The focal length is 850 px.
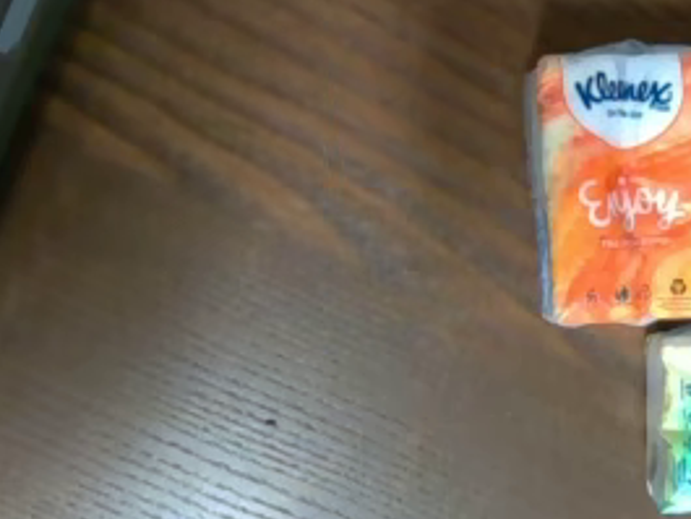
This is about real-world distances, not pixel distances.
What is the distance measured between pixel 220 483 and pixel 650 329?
0.461ft

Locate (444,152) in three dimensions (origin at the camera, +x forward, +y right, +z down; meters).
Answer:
(0.256, 0.030, -0.032)

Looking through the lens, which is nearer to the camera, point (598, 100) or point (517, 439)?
point (598, 100)

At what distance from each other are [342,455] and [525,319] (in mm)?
70

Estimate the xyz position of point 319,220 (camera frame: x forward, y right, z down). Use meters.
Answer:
(0.260, -0.007, -0.011)

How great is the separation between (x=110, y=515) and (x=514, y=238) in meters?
0.149

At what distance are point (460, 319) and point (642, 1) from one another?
111 millimetres

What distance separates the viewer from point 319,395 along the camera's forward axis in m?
0.261

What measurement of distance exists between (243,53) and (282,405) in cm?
10.5

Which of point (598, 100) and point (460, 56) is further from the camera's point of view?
point (460, 56)

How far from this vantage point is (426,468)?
10.19 inches

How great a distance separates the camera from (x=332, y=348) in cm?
26.1

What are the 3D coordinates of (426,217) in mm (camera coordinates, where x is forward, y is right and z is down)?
(257, 25, -12)

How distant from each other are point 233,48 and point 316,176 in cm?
4.4

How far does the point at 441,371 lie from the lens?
0.258 meters

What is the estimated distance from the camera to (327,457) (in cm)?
26.2

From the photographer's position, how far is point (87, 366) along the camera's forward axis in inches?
10.55

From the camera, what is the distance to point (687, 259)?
8.76 inches

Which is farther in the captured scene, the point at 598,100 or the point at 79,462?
the point at 79,462

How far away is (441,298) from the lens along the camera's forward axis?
0.844 feet

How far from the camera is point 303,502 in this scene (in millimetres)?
263
